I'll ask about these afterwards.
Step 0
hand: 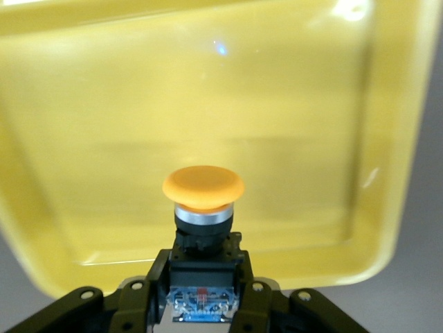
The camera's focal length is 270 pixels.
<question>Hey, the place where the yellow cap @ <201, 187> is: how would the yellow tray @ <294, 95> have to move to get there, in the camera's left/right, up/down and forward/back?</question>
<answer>Left 6.4cm / down 6.4cm / back 7.8cm</answer>
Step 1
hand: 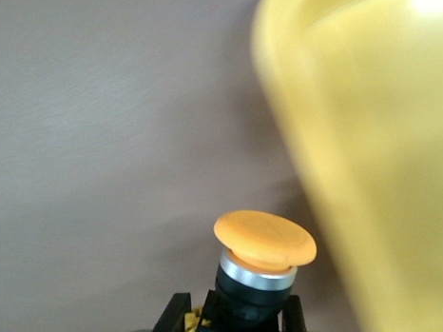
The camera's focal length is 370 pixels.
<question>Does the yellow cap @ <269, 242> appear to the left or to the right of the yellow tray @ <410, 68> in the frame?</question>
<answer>Left</answer>
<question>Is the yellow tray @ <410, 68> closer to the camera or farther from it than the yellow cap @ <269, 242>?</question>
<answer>Farther</answer>
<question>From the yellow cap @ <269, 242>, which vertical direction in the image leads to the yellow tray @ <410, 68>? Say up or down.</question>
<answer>Up</answer>
